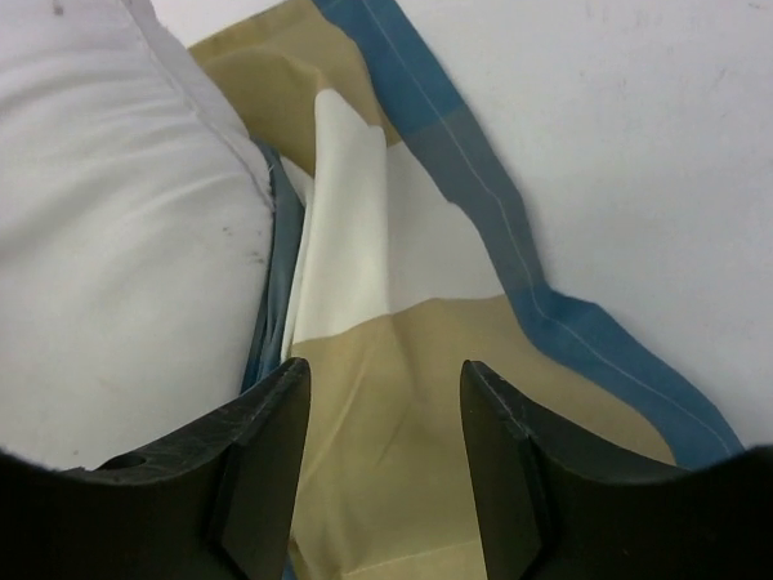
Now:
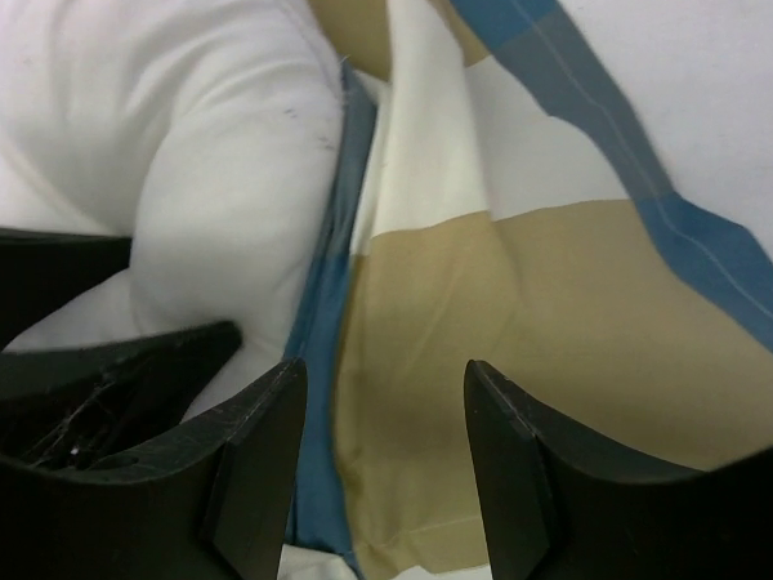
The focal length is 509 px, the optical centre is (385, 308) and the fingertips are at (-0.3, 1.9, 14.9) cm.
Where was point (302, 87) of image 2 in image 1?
[234, 201]
